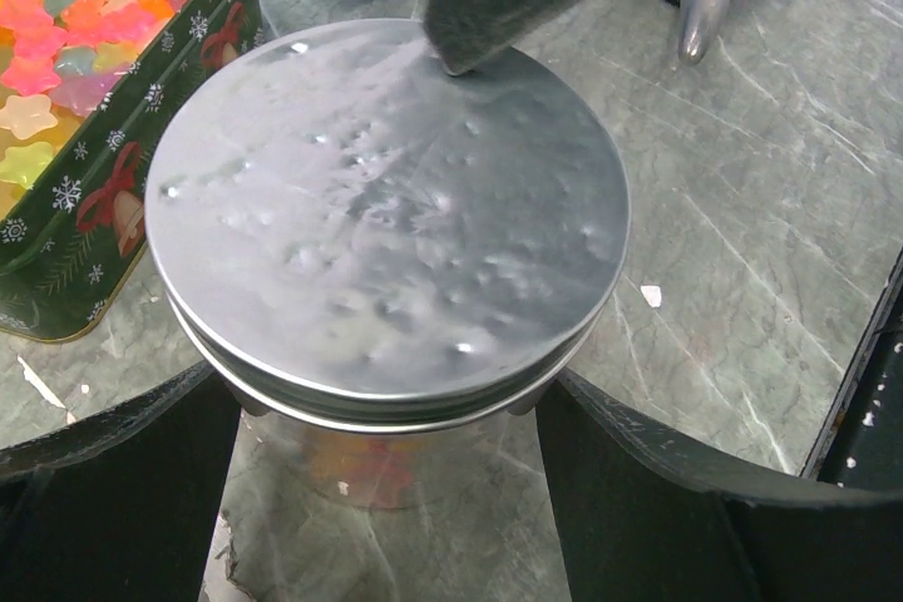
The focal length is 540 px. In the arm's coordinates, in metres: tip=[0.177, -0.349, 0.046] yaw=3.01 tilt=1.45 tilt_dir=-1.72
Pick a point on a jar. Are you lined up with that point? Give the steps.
Jar: pixel (373, 467)
Spot straight below the gripper: (391, 367)
Error right in the picture ~ -0.005 m
Error up in the picture ~ -0.034 m
Picture right, in the arm's axes = (cos(yaw), sin(yaw)) = (cos(3.01), sin(3.01)) = (-0.991, 0.131)
Picture up, in the arm's axes = (-sin(yaw), cos(yaw)) = (-0.131, -0.991)
Move = error right * picture right + error up * picture up = -0.005 * (-0.991, 0.131) + (-0.034) * (-0.131, -0.991) = (0.009, 0.033) m
Target = tip + move = (0.177, -0.349) + (0.009, 0.033) = (0.186, -0.316) m
Length of the move = sqrt(0.009**2 + 0.033**2) = 0.034 m
Lined up (within 0.02 m)? 0.034 >= 0.02, so no
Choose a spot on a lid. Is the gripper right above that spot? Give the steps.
Lid: pixel (384, 213)
Spot straight below the gripper: (391, 367)
Error right in the picture ~ -0.006 m
Error up in the picture ~ -0.005 m (as if seen from straight overhead; perspective puts the point's pixel above the landing spot)
Picture right, in the arm's axes = (cos(yaw), sin(yaw)) = (cos(3.01), sin(3.01)) = (-0.991, 0.131)
Picture up, in the arm's axes = (-sin(yaw), cos(yaw)) = (-0.131, -0.991)
Move = error right * picture right + error up * picture up = -0.006 * (-0.991, 0.131) + (-0.005) * (-0.131, -0.991) = (0.007, 0.004) m
Target = tip + move = (0.177, -0.349) + (0.007, 0.004) = (0.184, -0.345) m
Length of the move = sqrt(0.007**2 + 0.004**2) = 0.008 m
Lined up (within 0.02 m)? 0.008 < 0.02, so yes
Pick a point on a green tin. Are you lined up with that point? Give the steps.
Green tin: pixel (34, 284)
Spot straight below the gripper: (391, 367)
Error right in the picture ~ -0.102 m
Error up in the picture ~ 0.020 m
Picture right, in the arm's axes = (cos(yaw), sin(yaw)) = (cos(3.01), sin(3.01)) = (-0.991, 0.131)
Picture up, in the arm's axes = (-sin(yaw), cos(yaw)) = (-0.131, -0.991)
Move = error right * picture right + error up * picture up = -0.102 * (-0.991, 0.131) + 0.020 * (-0.131, -0.991) = (0.098, -0.033) m
Target = tip + move = (0.177, -0.349) + (0.098, -0.033) = (0.275, -0.382) m
Length of the move = sqrt(0.098**2 + (-0.033)**2) = 0.103 m
Lined up (within 0.02 m)? 0.103 >= 0.02, so no
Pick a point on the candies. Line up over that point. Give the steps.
Candies: pixel (23, 113)
Spot straight below the gripper: (391, 367)
Error right in the picture ~ -0.148 m
Error up in the picture ~ 0.110 m
Picture right, in the arm's axes = (cos(yaw), sin(yaw)) = (cos(3.01), sin(3.01)) = (-0.991, 0.131)
Picture up, in the arm's axes = (-sin(yaw), cos(yaw)) = (-0.131, -0.991)
Move = error right * picture right + error up * picture up = -0.148 * (-0.991, 0.131) + 0.110 * (-0.131, -0.991) = (0.132, -0.128) m
Target = tip + move = (0.177, -0.349) + (0.132, -0.128) = (0.309, -0.477) m
Length of the move = sqrt(0.132**2 + (-0.128)**2) = 0.184 m
Lined up before the move (within 0.02 m)? 0.184 >= 0.02, so no
